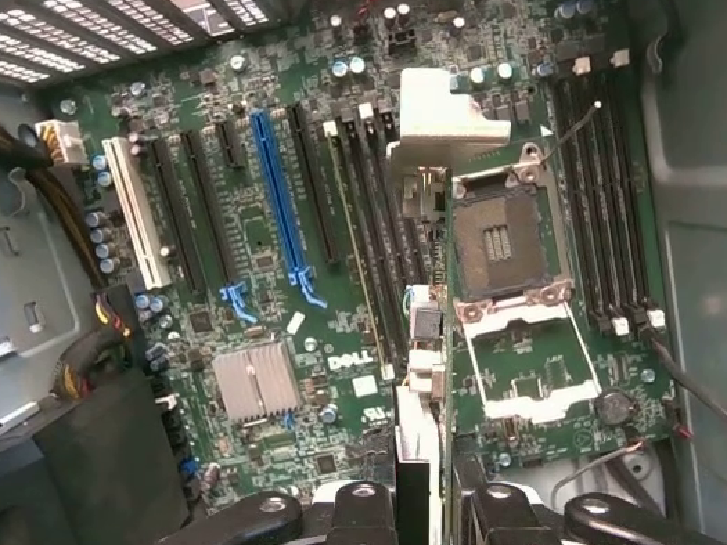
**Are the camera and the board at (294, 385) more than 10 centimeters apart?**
yes

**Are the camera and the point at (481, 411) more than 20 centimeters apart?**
yes

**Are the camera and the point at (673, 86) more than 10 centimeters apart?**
yes

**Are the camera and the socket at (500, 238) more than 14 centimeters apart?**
yes

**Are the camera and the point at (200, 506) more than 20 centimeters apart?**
yes

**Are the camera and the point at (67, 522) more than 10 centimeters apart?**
yes

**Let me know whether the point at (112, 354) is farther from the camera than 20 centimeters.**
yes

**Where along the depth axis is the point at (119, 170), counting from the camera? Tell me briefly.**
30.8 centimeters.

